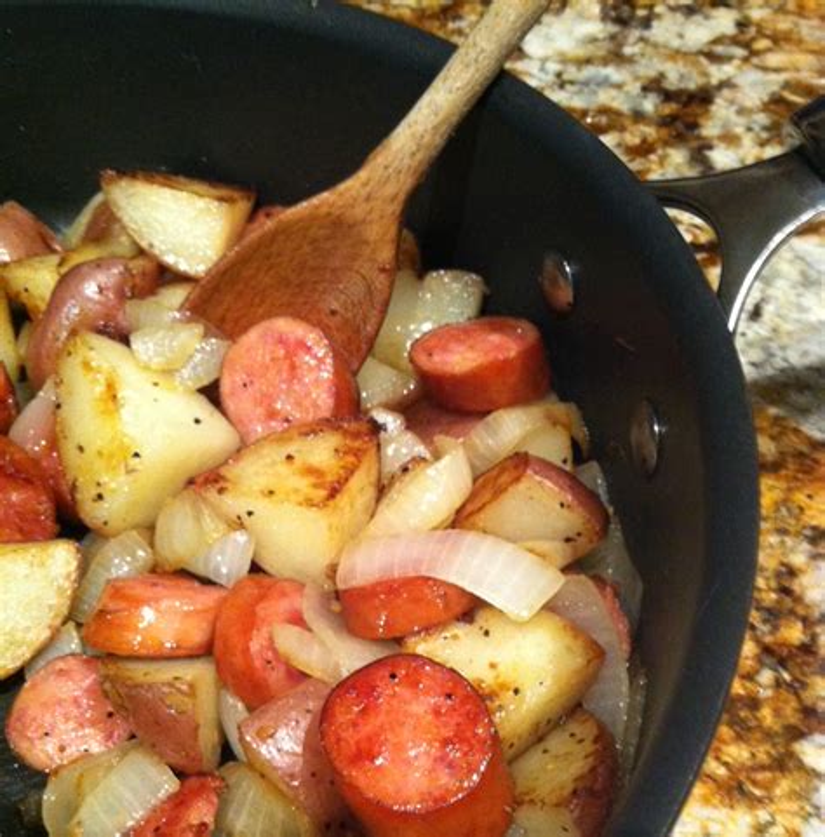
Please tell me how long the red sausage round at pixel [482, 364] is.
31 mm

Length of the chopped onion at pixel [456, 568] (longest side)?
45 mm

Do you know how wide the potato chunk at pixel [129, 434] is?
35 mm

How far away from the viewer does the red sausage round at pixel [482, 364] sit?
472 mm

